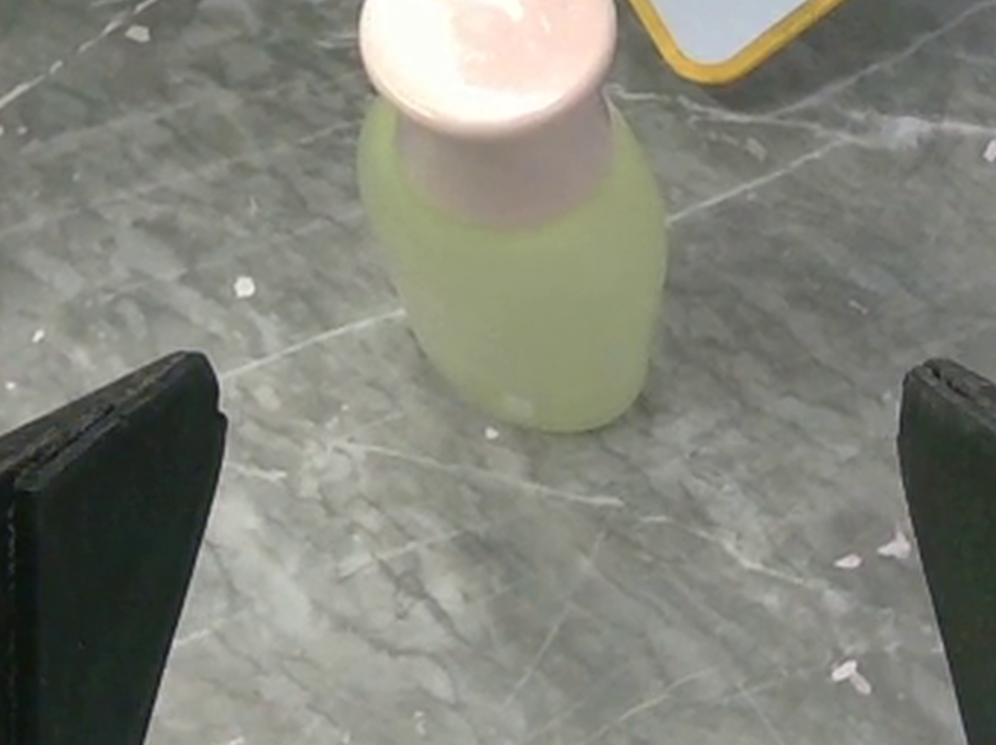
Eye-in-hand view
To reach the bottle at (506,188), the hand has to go left.
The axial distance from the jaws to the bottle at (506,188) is seven centimetres.
